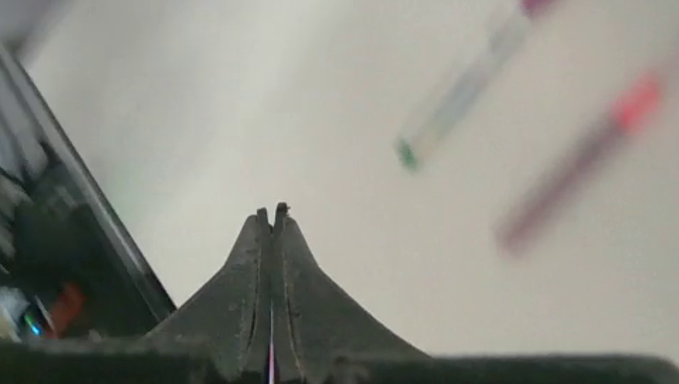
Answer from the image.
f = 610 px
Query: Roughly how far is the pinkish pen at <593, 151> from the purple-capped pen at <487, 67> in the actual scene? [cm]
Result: Approx. 6.9 cm.
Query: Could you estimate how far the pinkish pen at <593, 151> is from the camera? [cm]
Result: Approx. 28.5 cm.
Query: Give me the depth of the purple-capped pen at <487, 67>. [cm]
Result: Approx. 32.0 cm.
